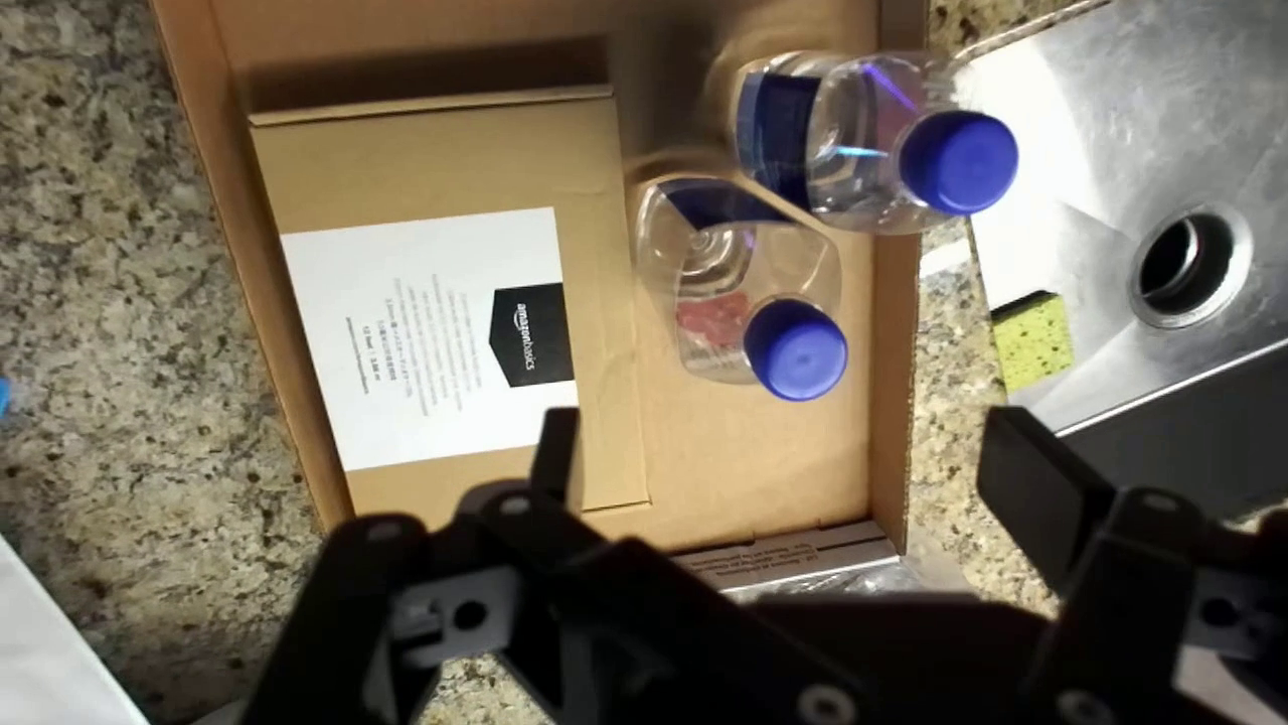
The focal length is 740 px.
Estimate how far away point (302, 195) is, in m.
0.337
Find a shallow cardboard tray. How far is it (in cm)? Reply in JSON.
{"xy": [891, 402], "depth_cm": 43.2}
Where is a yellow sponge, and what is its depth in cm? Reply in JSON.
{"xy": [1030, 342], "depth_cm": 61.7}
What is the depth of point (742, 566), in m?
0.464
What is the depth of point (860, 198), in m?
0.258
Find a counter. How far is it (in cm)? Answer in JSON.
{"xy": [102, 252], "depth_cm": 36.1}
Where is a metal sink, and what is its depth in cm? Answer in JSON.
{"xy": [1108, 200], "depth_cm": 60.2}
